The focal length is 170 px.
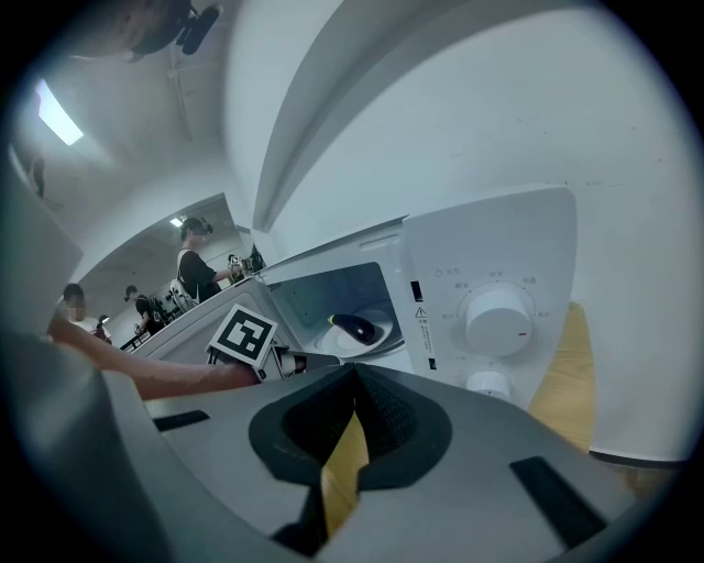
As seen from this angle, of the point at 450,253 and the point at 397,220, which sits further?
the point at 397,220

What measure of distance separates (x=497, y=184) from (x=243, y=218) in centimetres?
265.2

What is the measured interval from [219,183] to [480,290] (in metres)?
2.958

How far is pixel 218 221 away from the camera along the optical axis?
323.5cm

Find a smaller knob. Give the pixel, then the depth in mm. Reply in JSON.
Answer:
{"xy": [486, 383], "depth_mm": 100}

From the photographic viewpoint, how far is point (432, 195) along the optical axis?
370mm

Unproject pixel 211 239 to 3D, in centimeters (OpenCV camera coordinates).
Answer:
(-345.1, -100.8, 322.7)

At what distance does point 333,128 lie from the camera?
48.2 centimetres

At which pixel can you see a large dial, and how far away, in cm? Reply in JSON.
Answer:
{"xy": [498, 318], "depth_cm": 7.3}

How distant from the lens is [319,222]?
2.888 ft

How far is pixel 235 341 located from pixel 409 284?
0.201 meters

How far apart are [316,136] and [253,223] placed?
1.706 meters

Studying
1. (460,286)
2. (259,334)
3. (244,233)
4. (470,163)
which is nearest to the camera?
(460,286)

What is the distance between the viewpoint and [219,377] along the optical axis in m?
0.150

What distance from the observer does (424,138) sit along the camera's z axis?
308mm

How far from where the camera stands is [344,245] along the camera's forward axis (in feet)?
0.551

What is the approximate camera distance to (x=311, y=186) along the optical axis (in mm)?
772

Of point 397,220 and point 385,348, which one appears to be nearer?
point 397,220

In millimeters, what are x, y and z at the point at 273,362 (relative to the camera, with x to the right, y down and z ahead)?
(-98, 98, 176)
